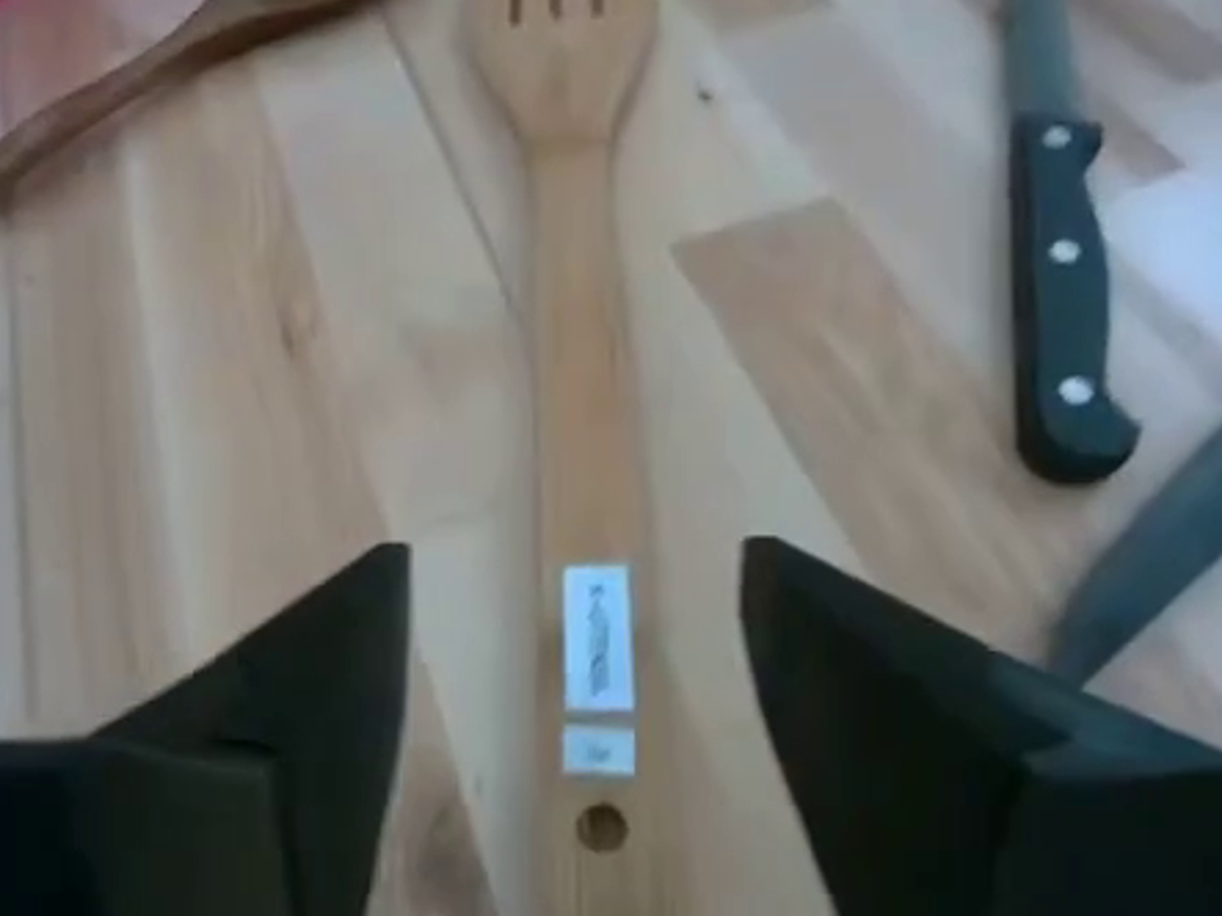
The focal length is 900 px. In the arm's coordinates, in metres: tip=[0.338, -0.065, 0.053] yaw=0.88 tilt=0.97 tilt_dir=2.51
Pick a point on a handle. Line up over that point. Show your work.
Handle: at (1074, 429)
Going straight down, the gripper lands at: (599, 736)
Error right in the image ≈ 0.098 m
Error up in the image ≈ 0.054 m
Image right, in the arm's axes = (cos(yaw), sin(yaw)) = (cos(0.88), sin(0.88)) = (0.637, 0.771)
Image up, in the arm's axes = (-sin(yaw), cos(yaw)) = (-0.771, 0.637)
Move = error right * image right + error up * image up = 0.098 * (0.637, 0.771) + 0.054 * (-0.771, 0.637) = (0.021, 0.110) m
Goal = tip + move = (0.338, -0.065) + (0.021, 0.110) = (0.359, 0.045) m
Distance to move = sqrt(0.021^2 + 0.110^2) = 0.112 m
Lined up to begin with (within 0.02 m)? 0.112 >= 0.02, so no
